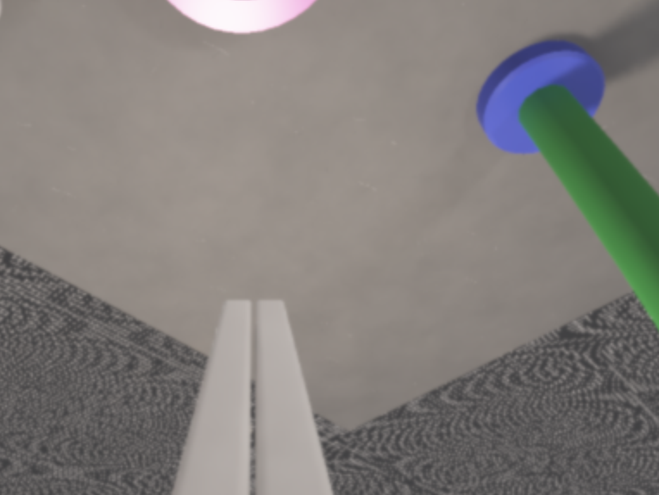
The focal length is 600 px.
Prompt: depth from camera for pixel 647,363
Response: About 208.0 centimeters.

Prompt: Who's closer to the camera, pixel 454,307 or pixel 164,416?
Response: Pixel 454,307, it seems.

Prompt: Depth to pixel 573,411, please.
Response: Looks like 224.9 centimeters.

